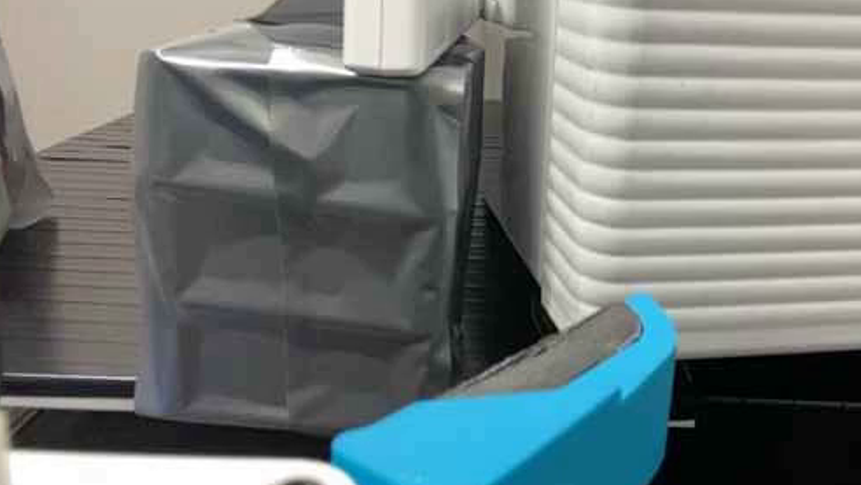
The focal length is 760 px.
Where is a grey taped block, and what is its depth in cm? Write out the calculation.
Location: (298, 237)
Endpoints: (137, 197), (469, 211)
Apparent size = √((469 − 137)² + (211 − 197)²) = 332 px
Actual size ≈ 8.9 cm
Depth = focal length × actual size / apparent size = 760 × 8.9 / 332 = 20.4 cm
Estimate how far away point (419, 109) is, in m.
0.198
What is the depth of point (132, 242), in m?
0.378
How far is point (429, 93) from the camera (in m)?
0.197
